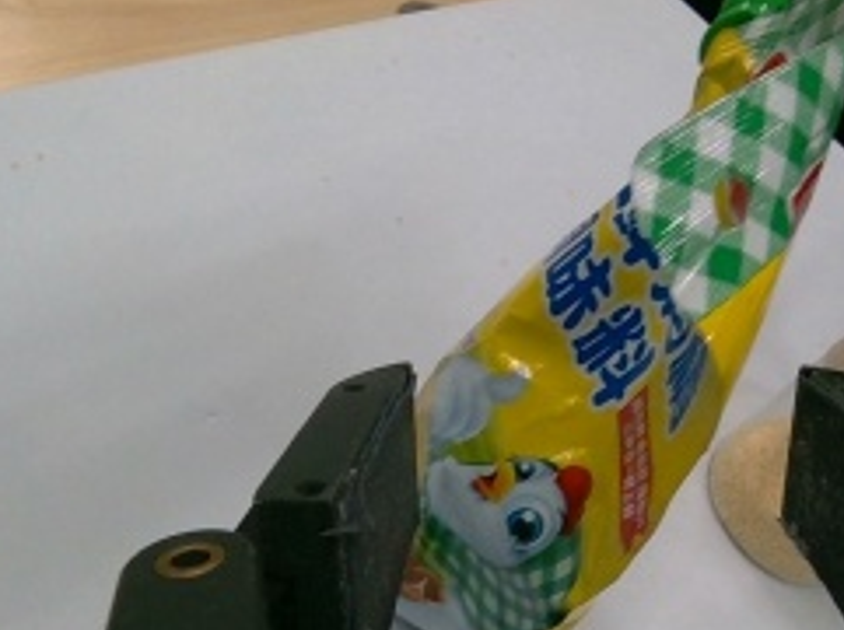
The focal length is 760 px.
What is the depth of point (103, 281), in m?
0.270
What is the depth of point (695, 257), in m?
0.176
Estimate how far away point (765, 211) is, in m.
0.175
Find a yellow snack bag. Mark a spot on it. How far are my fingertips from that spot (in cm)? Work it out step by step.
Where the fingertips would meet: pixel (596, 427), depth ≈ 11.2 cm
Yellow snack bag: pixel (572, 400), depth ≈ 18.9 cm
Ahead = object depth - fingertip depth = 18.9 - 11.2 = 7.7 cm
Right of the fingertips ≈ 0.1 cm
Down from the fingertips ≈ -0.5 cm
Distance = √(ahead² + right² + down²) = √(7.7² + 0.1² + (-0.5)²) = 7.7 cm
